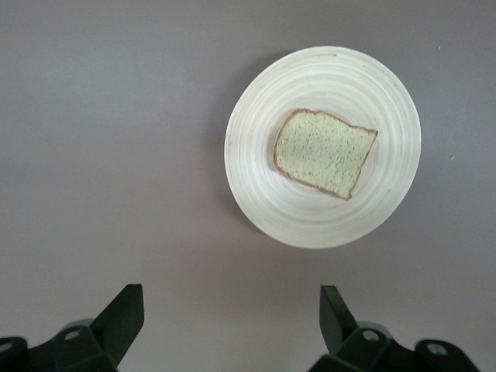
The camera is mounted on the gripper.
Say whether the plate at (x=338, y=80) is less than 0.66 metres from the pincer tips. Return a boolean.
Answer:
true
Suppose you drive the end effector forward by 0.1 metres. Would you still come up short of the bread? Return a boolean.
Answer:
true
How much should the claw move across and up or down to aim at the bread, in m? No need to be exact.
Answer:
right: 0.12 metres, then up: 0.09 metres
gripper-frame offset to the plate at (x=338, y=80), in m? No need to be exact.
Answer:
right: 0.14 metres, then up: 0.20 metres, then forward: 0.30 metres
